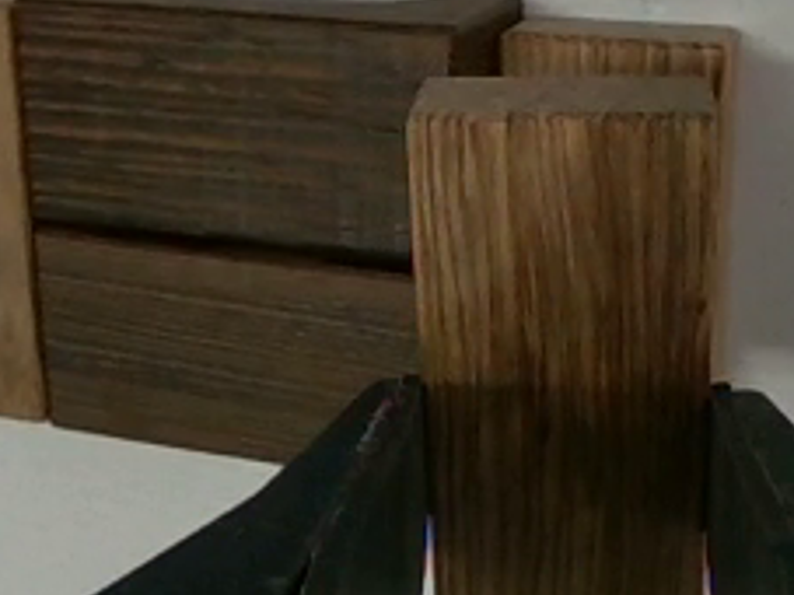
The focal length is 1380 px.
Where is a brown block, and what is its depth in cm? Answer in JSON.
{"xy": [564, 309], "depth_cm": 14.1}
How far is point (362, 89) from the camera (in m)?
0.17
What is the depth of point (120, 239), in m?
0.18
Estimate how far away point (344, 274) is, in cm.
17.3
